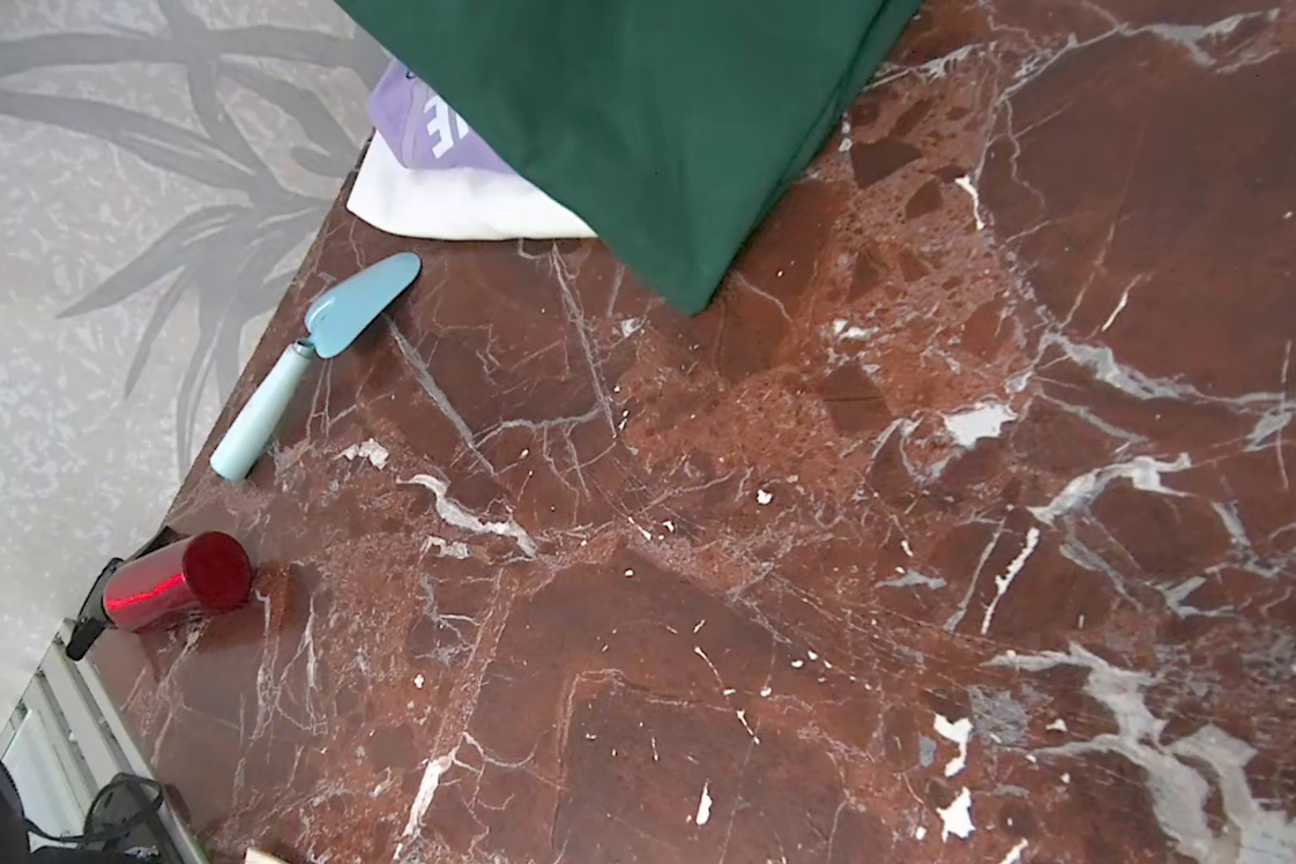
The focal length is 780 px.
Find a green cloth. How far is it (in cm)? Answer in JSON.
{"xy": [647, 7], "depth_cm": 33.0}
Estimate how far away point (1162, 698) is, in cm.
21.5
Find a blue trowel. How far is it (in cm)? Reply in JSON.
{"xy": [339, 315], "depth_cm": 51.8}
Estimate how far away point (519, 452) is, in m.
0.405
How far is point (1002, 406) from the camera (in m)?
0.268
